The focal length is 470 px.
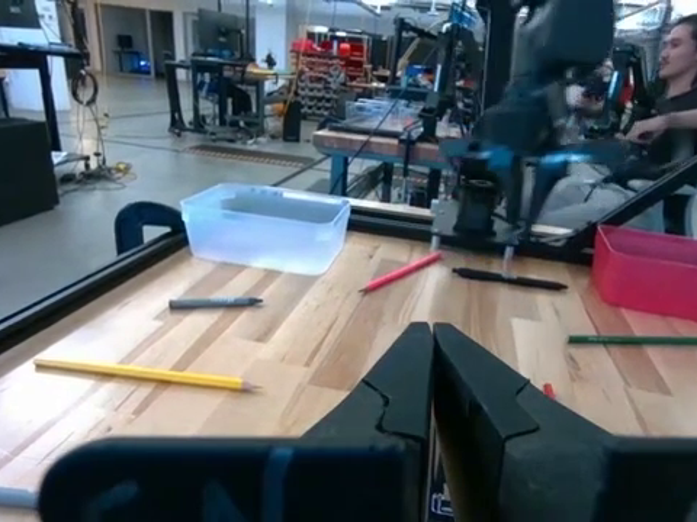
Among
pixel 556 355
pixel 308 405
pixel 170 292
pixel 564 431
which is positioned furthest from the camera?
pixel 170 292

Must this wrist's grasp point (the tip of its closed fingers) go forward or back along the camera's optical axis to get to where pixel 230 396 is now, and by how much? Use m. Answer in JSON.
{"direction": "forward", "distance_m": 0.251}

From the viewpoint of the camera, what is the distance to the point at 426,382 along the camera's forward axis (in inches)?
2.88

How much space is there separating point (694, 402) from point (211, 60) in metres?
4.999

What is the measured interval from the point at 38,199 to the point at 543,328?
3591mm

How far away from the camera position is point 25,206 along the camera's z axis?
3.172 metres

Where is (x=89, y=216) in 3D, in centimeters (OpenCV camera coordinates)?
(-167.6, -28.8, 323.0)

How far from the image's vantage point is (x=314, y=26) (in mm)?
4500

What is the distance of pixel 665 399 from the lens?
1.227 feet

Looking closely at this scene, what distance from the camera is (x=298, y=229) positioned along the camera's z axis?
55.4 cm

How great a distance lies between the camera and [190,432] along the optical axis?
32.2cm

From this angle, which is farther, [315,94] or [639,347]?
[315,94]

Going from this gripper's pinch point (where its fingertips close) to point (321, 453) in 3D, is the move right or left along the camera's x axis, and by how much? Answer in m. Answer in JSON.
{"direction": "left", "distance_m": 0.023}

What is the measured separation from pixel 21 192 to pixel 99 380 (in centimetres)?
337.1

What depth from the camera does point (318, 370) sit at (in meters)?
0.395

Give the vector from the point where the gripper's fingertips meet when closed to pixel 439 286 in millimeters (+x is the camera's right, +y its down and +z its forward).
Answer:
(90, 11, 457)

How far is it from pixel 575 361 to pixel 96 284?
476 mm

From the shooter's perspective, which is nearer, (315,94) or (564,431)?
(564,431)

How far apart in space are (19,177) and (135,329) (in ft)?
10.823

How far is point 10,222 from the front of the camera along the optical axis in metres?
3.069

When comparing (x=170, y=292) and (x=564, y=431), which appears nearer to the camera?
(x=564, y=431)

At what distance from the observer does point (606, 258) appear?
1.754ft

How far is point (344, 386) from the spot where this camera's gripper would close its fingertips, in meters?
0.281

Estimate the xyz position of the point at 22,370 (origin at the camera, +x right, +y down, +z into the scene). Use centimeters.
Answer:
(-24.4, 8.3, 37.6)

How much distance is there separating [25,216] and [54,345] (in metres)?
3.313

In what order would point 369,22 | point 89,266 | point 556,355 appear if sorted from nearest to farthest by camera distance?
point 556,355
point 89,266
point 369,22

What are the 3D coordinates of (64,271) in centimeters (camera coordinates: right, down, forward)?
(-139.7, 5.4, 246.4)
